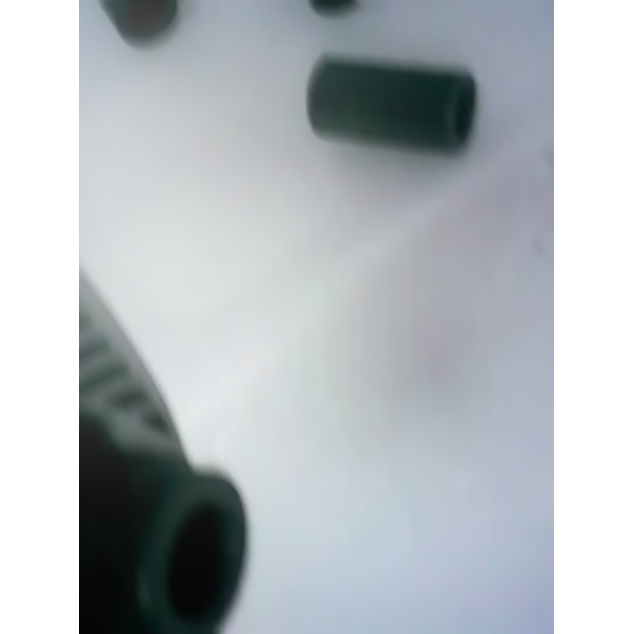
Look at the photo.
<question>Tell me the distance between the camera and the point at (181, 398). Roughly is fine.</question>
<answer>In camera coordinates, the point at (181, 398) has a depth of 208 mm.</answer>
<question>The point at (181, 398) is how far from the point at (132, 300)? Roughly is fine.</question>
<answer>The distance of the point at (132, 300) from the point at (181, 398) is about 51 mm.</answer>
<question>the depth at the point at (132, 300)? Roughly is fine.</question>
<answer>Looking through the camera, the point at (132, 300) is about 198 mm away.</answer>
